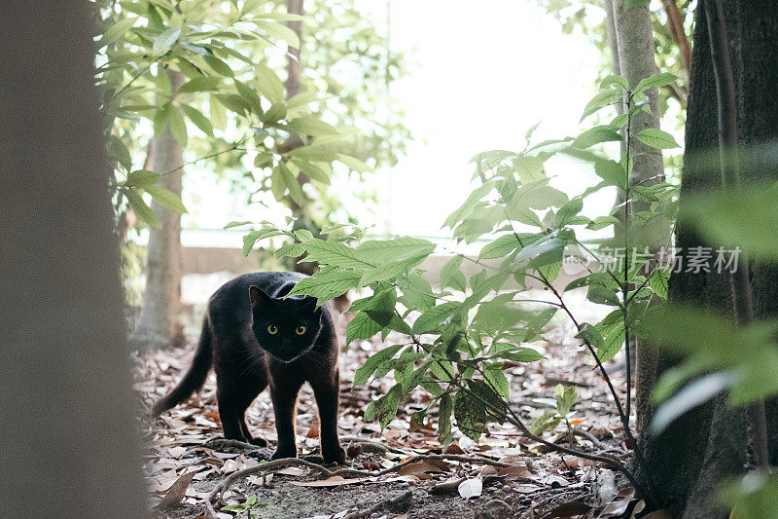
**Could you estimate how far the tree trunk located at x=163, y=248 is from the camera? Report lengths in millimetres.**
2275 millimetres

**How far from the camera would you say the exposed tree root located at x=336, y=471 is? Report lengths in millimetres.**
1200 millimetres

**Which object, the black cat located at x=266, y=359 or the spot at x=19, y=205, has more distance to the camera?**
The black cat located at x=266, y=359

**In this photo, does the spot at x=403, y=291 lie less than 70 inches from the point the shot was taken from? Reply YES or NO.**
YES

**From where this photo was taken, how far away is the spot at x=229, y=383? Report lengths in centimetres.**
145.9 centimetres

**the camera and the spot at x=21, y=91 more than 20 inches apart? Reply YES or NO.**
YES

